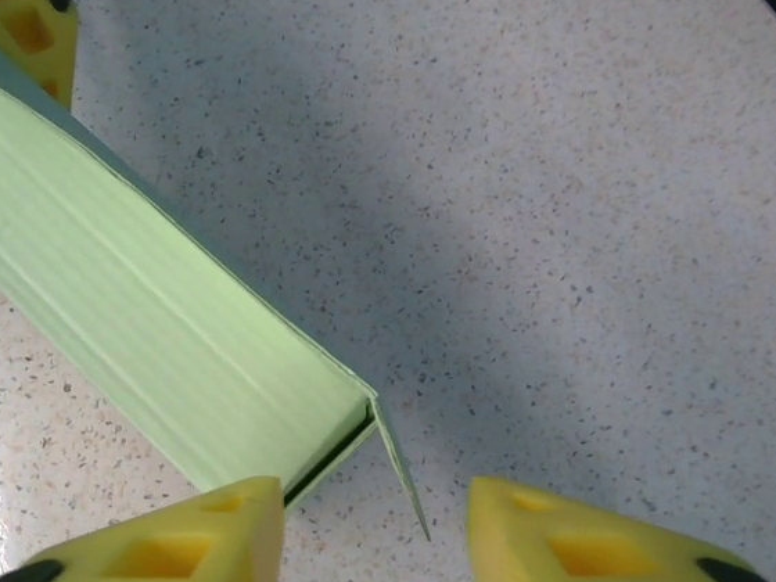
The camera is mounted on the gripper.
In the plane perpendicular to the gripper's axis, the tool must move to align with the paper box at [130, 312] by 5.5 cm left and 1.6 cm up.
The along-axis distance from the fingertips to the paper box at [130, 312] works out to 4.0 cm.
